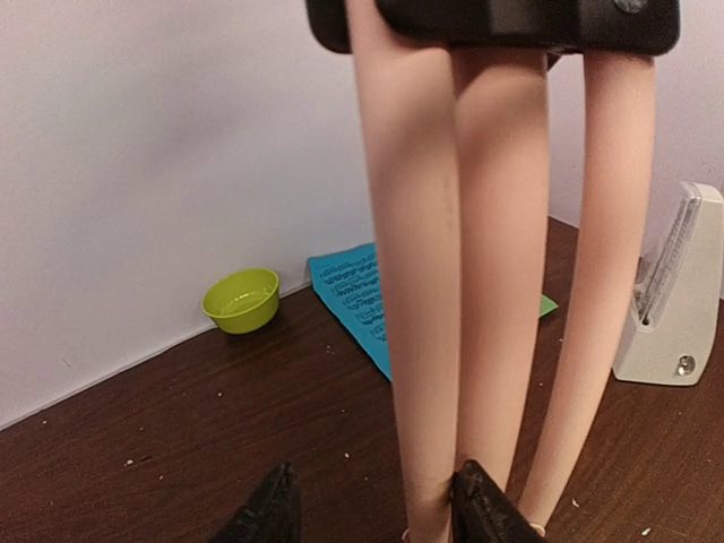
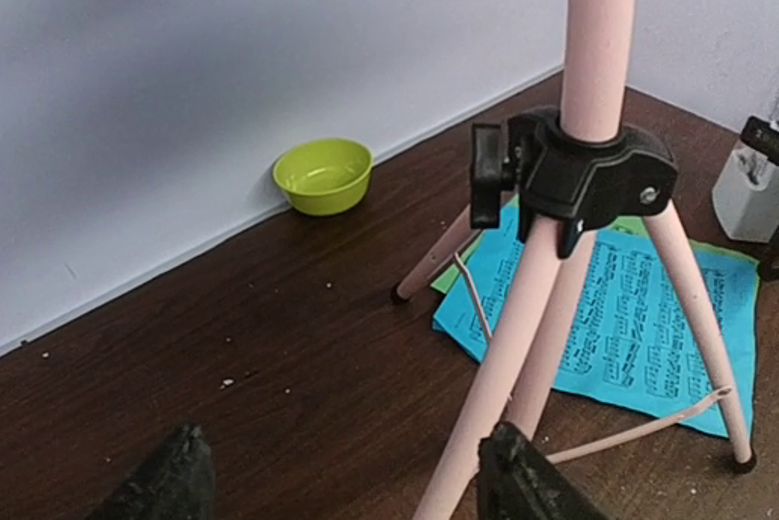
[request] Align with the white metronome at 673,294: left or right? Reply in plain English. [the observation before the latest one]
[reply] The white metronome at 673,294? right.
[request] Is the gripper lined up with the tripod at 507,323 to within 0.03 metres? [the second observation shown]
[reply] No
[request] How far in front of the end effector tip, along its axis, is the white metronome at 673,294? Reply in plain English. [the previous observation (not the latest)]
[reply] It's 0.181 metres.
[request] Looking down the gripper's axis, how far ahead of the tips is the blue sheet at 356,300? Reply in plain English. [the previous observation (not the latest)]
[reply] Roughly 0.401 metres.
